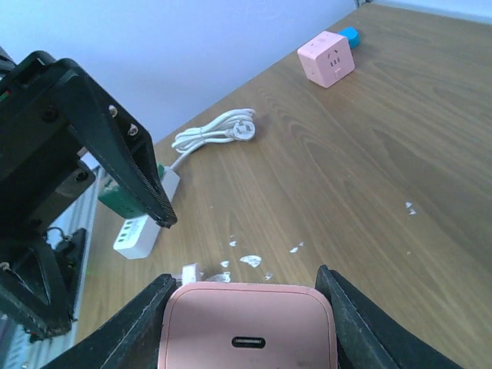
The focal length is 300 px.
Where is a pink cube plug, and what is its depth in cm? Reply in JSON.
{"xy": [327, 61], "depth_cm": 46.4}
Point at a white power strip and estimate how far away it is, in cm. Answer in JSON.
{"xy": [139, 232], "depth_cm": 43.2}
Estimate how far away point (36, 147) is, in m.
0.151
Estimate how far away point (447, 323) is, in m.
0.223
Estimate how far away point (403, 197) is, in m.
0.305
